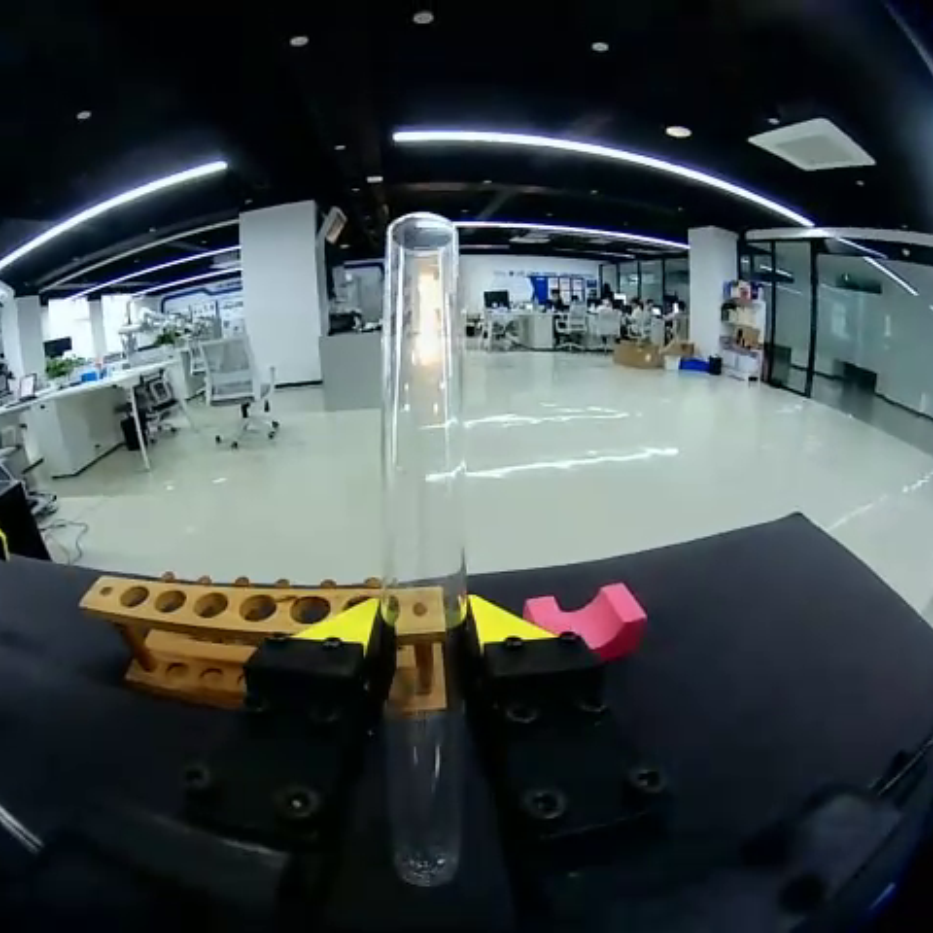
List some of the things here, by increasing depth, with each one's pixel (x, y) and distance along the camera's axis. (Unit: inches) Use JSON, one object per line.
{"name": "wooden test tube rack", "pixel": [191, 642], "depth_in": 9.6}
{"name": "pink plastic block", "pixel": [613, 622], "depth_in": 9.6}
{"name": "white office chair", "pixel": [232, 372], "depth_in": 116.5}
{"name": "white office chair", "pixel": [154, 397], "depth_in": 129.1}
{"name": "cardboard box", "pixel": [745, 337], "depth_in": 190.6}
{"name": "cardboard box", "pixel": [632, 354], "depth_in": 222.4}
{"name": "white office chair", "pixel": [640, 321], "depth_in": 229.3}
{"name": "white office chair", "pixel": [607, 321], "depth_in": 232.7}
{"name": "white office chair", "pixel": [570, 329], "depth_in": 237.7}
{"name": "white desk", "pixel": [535, 329], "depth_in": 239.8}
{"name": "white office chair", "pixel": [498, 323], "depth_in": 241.3}

